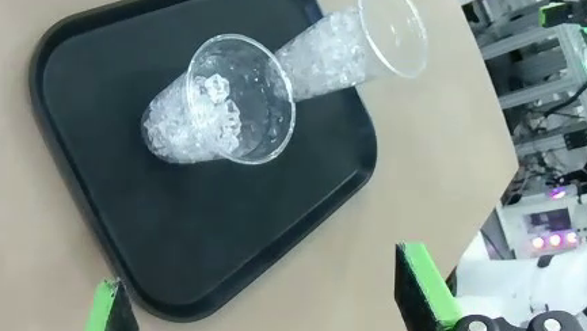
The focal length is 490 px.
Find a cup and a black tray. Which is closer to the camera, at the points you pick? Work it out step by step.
Cup: at (228, 107), depth ≈ 37.3 cm
Black tray: at (189, 235), depth ≈ 41.5 cm
Compare the depths: 37.3 < 41.5
Answer: cup
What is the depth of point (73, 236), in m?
0.353
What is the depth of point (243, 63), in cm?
35.8
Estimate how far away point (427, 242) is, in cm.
64.5
